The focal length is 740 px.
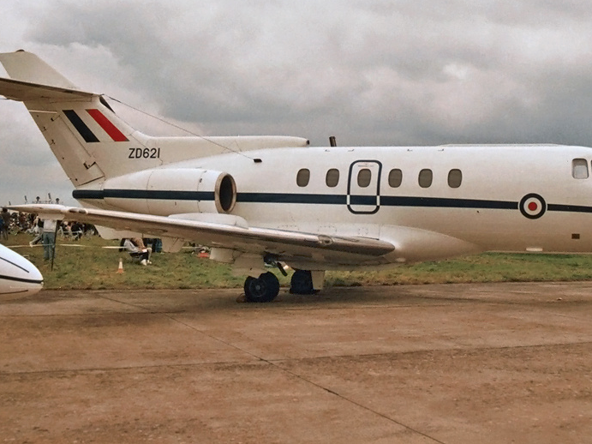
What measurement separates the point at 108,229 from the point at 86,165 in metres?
2.62

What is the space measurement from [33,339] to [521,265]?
65.2ft

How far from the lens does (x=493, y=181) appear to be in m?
13.6

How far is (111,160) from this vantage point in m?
16.8

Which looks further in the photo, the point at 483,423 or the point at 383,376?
the point at 383,376

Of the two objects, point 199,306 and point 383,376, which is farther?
point 199,306

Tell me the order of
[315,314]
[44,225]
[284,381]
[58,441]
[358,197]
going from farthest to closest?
[44,225] > [358,197] > [315,314] > [284,381] > [58,441]

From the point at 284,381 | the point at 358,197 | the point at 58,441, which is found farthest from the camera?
the point at 358,197

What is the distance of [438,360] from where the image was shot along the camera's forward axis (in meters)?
7.95

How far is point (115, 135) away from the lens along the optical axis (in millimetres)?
16689

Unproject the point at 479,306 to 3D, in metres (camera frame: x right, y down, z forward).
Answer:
(3.34, 1.54, 13.29)

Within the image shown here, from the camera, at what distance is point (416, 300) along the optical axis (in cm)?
1459

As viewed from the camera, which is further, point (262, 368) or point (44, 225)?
point (44, 225)

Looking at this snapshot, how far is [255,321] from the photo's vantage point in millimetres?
11224

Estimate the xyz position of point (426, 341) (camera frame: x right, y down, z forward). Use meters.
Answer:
(1.63, 1.50, 9.20)

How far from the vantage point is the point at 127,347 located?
8816mm

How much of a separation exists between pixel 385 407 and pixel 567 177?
28.7 feet

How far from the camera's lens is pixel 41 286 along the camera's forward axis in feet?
22.4

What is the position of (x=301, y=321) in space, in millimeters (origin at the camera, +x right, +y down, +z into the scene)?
(94, 1514, 11208)

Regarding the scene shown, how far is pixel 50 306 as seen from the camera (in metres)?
13.2

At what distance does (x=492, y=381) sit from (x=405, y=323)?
13.1ft

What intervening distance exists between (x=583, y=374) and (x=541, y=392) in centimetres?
101

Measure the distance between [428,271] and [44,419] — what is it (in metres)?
18.5
